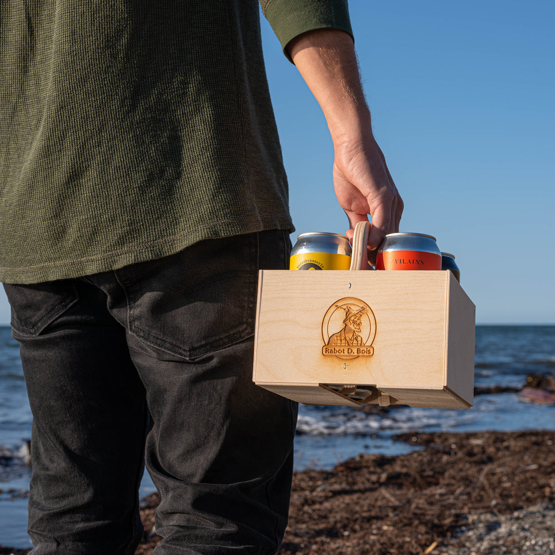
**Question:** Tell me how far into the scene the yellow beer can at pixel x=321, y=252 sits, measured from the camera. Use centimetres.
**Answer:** 93.8 centimetres

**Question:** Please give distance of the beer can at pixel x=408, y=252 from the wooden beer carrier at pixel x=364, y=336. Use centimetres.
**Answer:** 9.9 centimetres

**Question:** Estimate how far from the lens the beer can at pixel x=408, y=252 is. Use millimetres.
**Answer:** 917 millimetres

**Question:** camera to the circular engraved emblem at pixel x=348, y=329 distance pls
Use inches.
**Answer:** 35.4 inches

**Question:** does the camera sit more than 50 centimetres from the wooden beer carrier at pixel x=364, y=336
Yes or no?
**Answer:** Yes

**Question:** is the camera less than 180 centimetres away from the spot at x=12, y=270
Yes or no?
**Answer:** Yes

